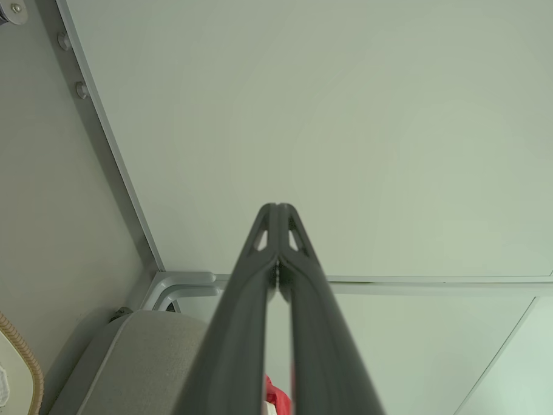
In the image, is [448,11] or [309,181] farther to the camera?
[309,181]

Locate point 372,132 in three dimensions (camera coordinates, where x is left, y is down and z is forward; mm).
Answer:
(-190, -149, 589)

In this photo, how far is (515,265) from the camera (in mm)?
774

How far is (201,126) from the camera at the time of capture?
0.605m

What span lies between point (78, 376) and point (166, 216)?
37.5cm

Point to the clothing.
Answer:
(277,400)

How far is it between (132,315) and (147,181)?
30.2 centimetres

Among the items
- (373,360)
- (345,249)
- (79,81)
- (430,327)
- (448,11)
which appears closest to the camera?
(448,11)

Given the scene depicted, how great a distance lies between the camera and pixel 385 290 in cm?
84.7

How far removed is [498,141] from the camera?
0.572 metres

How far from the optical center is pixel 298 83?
1.777 feet

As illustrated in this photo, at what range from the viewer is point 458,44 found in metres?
0.477

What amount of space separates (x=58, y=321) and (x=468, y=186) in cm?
88.8

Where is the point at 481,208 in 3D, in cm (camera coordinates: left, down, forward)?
(-46.0, 0.3, 67.2)

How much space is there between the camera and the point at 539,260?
75.9 cm

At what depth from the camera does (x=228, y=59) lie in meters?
0.523

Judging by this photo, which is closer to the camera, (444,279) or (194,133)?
(194,133)

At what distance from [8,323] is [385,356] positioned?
3.429 ft
